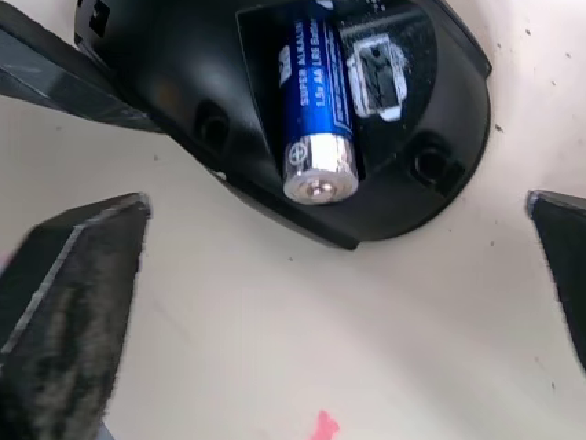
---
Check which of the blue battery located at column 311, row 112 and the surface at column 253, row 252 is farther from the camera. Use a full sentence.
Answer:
Of the blue battery located at column 311, row 112 and the surface at column 253, row 252, the more remote from the camera is the surface at column 253, row 252.
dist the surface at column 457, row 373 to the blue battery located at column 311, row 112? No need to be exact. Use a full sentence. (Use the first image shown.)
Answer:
The direct distance between the surface at column 457, row 373 and the blue battery located at column 311, row 112 works out to 63 millimetres.
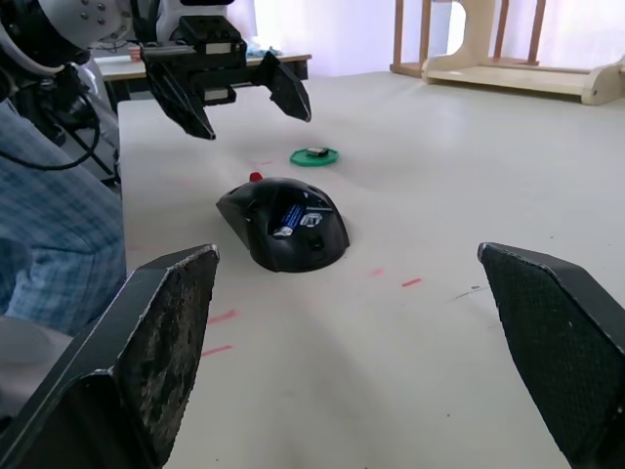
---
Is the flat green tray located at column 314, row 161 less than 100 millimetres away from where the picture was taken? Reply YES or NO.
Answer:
NO.
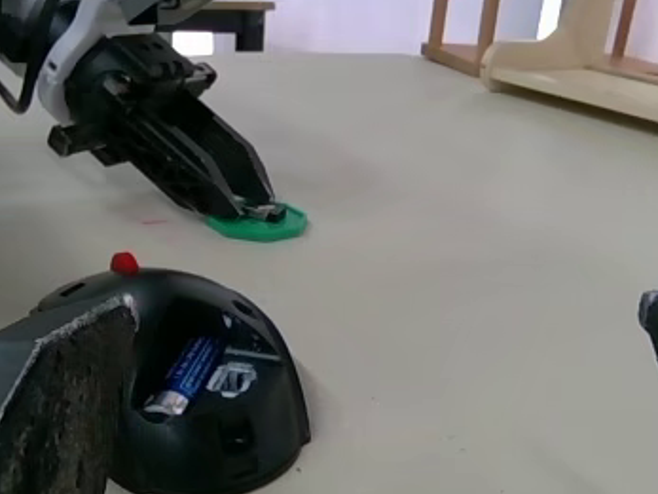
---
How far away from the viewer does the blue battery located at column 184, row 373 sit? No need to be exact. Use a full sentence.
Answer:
The image puts the blue battery located at column 184, row 373 at a depth of 195 millimetres.
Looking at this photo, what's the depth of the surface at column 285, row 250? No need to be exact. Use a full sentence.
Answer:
The surface at column 285, row 250 appears at a camera distance of 334 millimetres.
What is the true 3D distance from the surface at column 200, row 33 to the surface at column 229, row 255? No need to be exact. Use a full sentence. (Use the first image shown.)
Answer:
Going straight from the surface at column 200, row 33 to the surface at column 229, row 255 covers 55 millimetres.
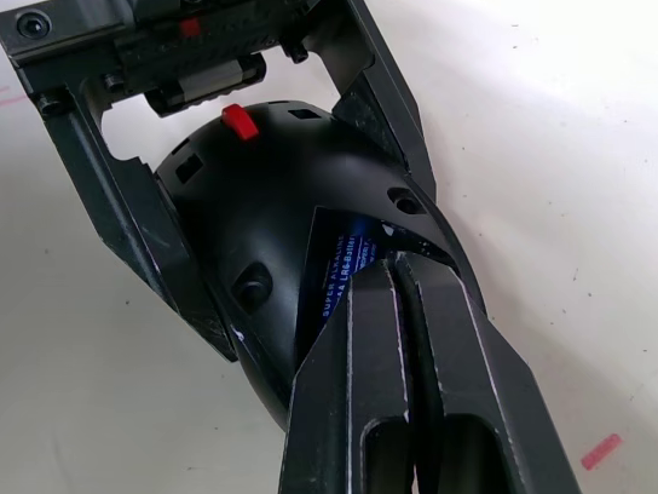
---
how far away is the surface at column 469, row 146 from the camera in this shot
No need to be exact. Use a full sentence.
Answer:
In this image, the depth of the surface at column 469, row 146 is roughly 158 millimetres.
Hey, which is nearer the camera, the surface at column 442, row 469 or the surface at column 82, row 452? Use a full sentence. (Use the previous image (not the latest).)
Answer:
In the comparison between the surface at column 442, row 469 and the surface at column 82, row 452, the closer to the camera is the surface at column 82, row 452.
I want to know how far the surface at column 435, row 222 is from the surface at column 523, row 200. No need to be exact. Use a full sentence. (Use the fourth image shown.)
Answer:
The distance separating the surface at column 435, row 222 and the surface at column 523, row 200 is roughly 46 millimetres.
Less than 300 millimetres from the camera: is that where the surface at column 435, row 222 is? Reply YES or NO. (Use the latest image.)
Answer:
YES.
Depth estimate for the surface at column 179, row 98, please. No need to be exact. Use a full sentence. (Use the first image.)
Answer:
The surface at column 179, row 98 appears at a camera distance of 122 millimetres.
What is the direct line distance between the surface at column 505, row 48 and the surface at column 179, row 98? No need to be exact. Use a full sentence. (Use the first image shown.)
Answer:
The 3D distance between the surface at column 505, row 48 and the surface at column 179, row 98 comes to 75 millimetres.
